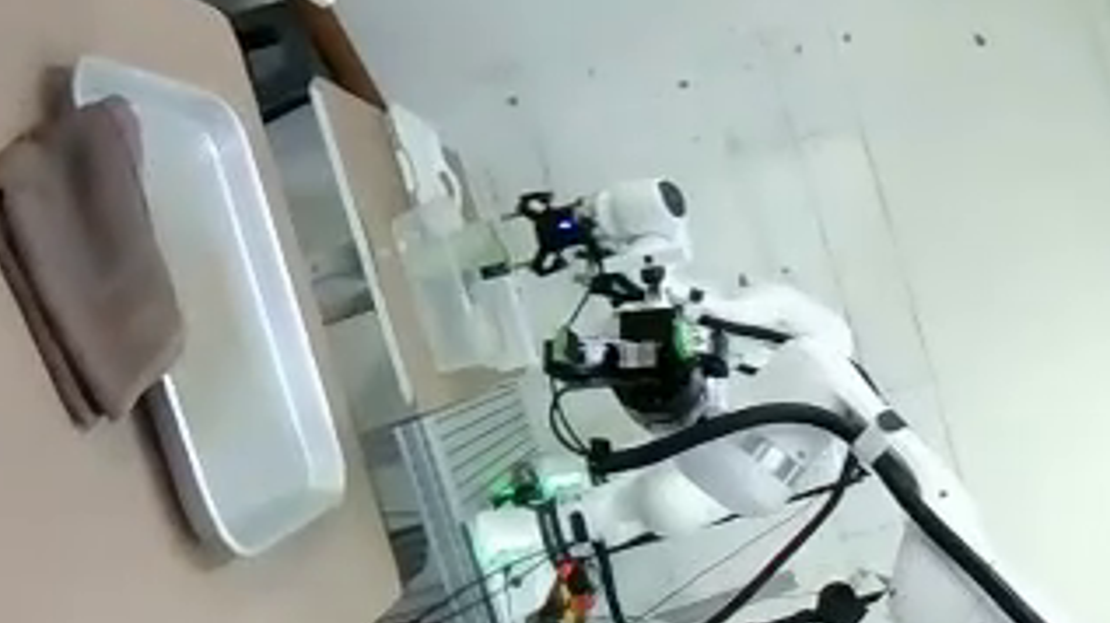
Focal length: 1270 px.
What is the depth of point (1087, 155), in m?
3.327
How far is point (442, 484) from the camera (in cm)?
216.9
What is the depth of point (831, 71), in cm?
349.4
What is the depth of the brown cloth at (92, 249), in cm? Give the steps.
Real span ≈ 17.2 cm
Opposite edges: (39, 130), (152, 382)
Span in pixels = √((152 - 39)² + (382 - 130)²) = 276 px
Depth = focal length × real span / span in pixels = 1270 × 17.2 / 276 = 79.1 cm
